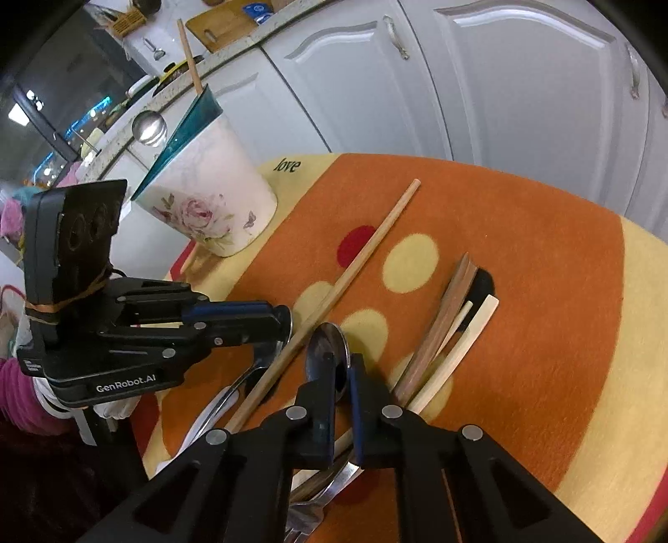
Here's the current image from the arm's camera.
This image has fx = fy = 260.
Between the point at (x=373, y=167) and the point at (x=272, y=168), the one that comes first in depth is the point at (x=373, y=167).
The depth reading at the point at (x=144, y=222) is 499 mm.
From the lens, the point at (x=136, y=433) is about 185 mm away.
